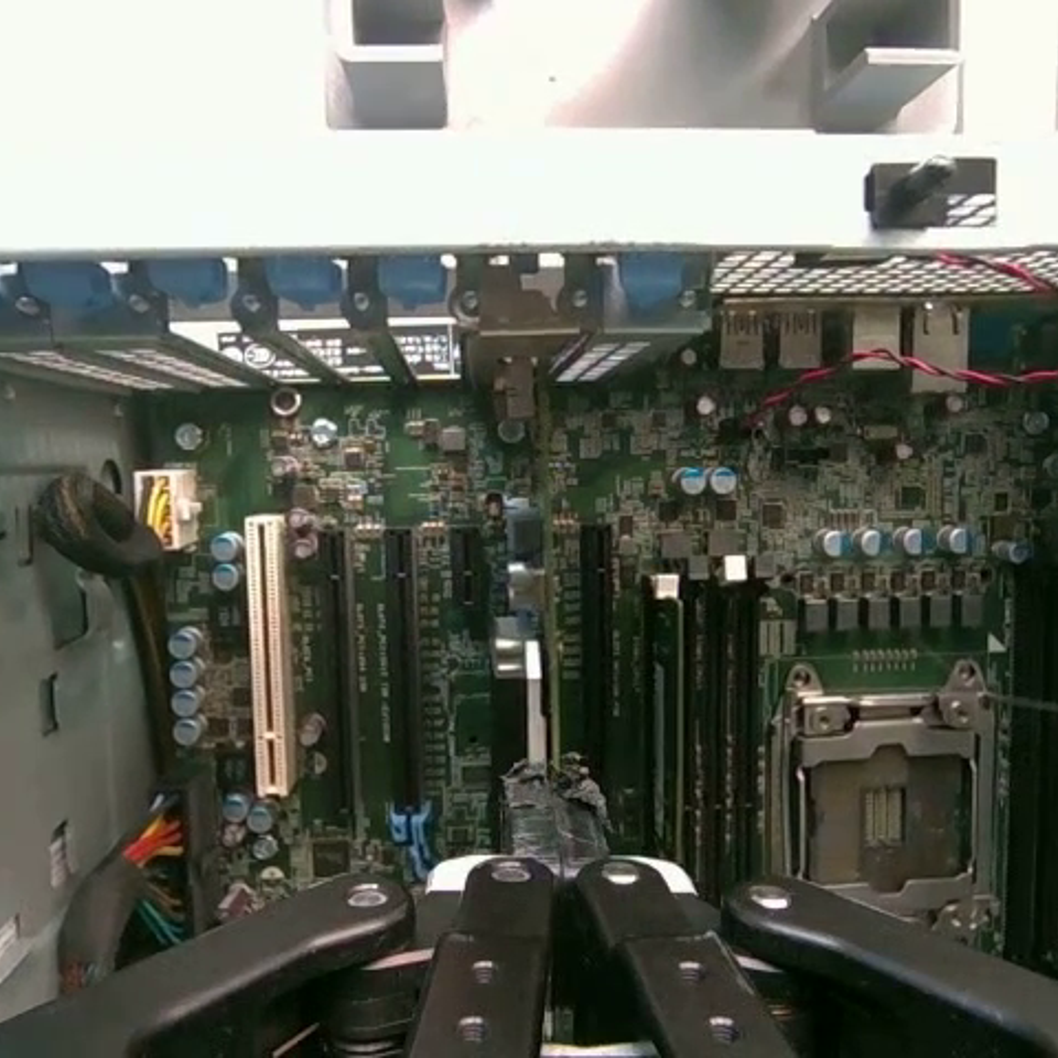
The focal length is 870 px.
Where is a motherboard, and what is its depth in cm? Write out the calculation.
Location: (702, 585)
Opposite edges: (168, 585), (1015, 632)
Apparent span = √((1015 − 168)² + (632 − 585)²) = 848 px
Physical span ≈ 27.5 cm
Depth = focal length × physical span / apparent span = 870 × 27.5 / 848 = 28.2 cm
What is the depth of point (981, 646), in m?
0.28
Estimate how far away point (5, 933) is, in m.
0.19
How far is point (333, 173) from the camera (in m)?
0.12
